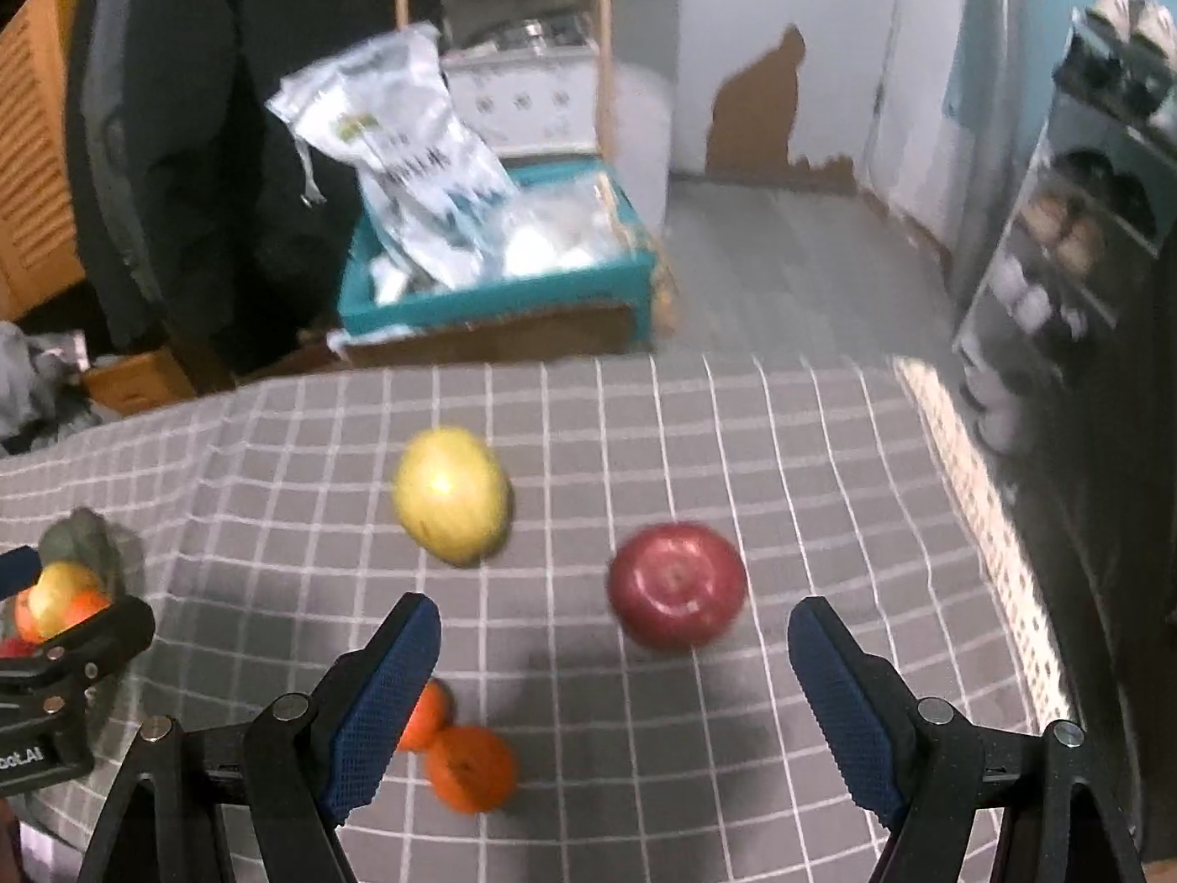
1. Do you know how wide the red apple seen at 676,585 is in mm? Digits only.
70
2. How far is the pear seen at 451,493 from where the picture was taken in mm? Digits only.
276
3. What's the length of the vector from the red apple seen at 676,585 to the pear seen at 451,493 in mm? Digits only.
131
